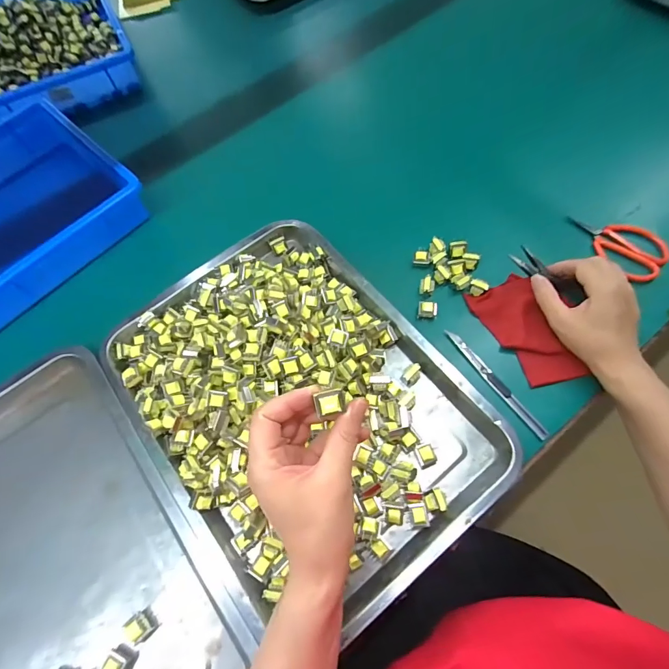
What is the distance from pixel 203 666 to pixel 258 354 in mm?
267

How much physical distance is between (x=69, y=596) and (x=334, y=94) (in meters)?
0.900

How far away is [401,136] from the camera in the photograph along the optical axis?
2.732 feet

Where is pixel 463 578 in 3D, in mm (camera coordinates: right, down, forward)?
(152, 289, 478)

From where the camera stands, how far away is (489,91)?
0.709 meters

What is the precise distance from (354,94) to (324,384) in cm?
70.2

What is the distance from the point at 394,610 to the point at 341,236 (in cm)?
73.3

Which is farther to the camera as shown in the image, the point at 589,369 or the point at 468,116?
the point at 468,116

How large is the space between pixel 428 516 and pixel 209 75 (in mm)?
856

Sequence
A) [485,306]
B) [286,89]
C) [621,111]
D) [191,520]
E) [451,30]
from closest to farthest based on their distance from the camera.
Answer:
[191,520], [485,306], [621,111], [451,30], [286,89]

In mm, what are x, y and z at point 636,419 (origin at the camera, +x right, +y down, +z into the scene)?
(277, 78, 370)

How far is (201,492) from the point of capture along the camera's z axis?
0.363 m

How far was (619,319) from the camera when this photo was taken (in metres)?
0.382

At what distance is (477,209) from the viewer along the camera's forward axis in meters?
0.766

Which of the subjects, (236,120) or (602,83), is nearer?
(602,83)

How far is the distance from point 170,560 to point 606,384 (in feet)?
1.453

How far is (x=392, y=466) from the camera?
1.259 feet

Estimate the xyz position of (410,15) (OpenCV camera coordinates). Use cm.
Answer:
(14.2, -59.2, 74.7)

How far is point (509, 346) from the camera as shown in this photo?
432 mm

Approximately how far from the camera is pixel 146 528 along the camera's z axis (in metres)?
0.387

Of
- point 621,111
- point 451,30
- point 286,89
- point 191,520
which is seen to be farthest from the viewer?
point 286,89

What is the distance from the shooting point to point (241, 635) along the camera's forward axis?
32.8 cm
